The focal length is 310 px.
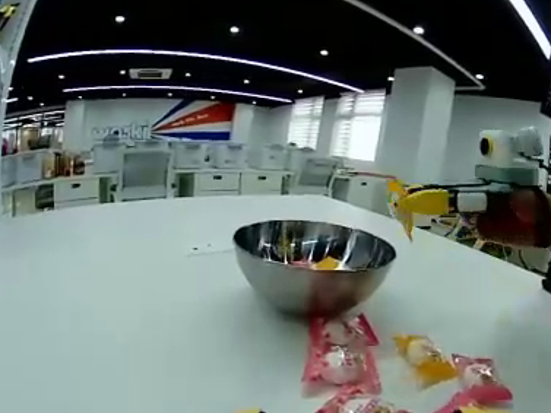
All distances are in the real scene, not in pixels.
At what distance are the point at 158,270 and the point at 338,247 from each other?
0.953 ft

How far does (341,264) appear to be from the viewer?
1.331 feet

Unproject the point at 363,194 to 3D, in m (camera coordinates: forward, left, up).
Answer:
(3.229, -0.932, 0.136)

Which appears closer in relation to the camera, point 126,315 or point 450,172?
point 126,315

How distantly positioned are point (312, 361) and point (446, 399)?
132mm

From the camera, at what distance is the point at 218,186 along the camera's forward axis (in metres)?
2.533

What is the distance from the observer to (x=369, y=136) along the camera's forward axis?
17.854ft

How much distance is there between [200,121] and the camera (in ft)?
23.651

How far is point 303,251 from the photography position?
1.414ft

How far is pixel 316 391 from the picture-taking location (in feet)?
0.751

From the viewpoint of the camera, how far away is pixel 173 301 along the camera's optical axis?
380 mm

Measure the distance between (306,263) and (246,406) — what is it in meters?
0.231

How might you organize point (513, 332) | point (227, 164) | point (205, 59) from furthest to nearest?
1. point (205, 59)
2. point (227, 164)
3. point (513, 332)

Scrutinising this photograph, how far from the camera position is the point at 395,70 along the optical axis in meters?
4.409

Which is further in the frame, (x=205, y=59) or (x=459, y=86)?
(x=205, y=59)

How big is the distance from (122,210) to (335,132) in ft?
18.338

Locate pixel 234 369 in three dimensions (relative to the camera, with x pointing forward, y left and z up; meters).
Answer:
(0.256, 0.045, -0.146)

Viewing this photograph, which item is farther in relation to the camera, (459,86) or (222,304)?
(459,86)

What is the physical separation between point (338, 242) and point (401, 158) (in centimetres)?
417.6

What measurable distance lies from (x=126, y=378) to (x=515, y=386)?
391 millimetres

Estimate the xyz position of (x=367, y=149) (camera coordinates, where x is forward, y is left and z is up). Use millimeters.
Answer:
(5439, -1629, 1079)

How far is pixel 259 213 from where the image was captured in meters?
0.926

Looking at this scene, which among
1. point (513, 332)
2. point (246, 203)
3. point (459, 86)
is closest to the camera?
point (513, 332)
